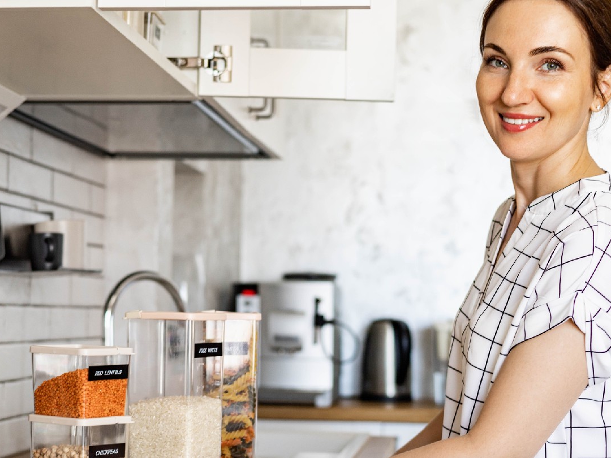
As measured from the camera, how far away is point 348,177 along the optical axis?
3260 millimetres

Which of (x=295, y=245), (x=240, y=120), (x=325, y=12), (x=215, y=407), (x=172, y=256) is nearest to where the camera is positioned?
(x=215, y=407)

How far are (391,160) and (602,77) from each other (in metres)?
2.22

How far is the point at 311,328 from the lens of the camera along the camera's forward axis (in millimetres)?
2875

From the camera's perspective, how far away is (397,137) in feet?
10.7

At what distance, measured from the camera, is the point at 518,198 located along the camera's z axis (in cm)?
114

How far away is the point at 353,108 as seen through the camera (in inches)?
129

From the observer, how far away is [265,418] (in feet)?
8.93

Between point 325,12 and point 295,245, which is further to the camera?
point 295,245

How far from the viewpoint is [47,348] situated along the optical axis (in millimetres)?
921

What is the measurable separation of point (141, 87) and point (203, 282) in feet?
4.81

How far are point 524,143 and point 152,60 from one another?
0.51 meters

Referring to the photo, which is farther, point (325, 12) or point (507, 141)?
point (325, 12)

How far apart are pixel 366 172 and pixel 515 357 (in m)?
2.40

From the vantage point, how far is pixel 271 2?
91 cm

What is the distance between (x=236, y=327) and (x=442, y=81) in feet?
7.68

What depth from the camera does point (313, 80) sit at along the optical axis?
143 cm

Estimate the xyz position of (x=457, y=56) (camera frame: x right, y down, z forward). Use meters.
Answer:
(0.59, -0.67, 3.22)

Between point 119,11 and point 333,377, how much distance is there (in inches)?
85.8

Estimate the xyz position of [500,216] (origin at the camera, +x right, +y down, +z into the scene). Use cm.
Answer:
(30, -2, 128)

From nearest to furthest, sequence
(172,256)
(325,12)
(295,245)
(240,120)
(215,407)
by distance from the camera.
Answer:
(215,407), (325,12), (240,120), (172,256), (295,245)

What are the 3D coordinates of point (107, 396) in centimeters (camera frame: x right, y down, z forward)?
(-22, 19, 92)
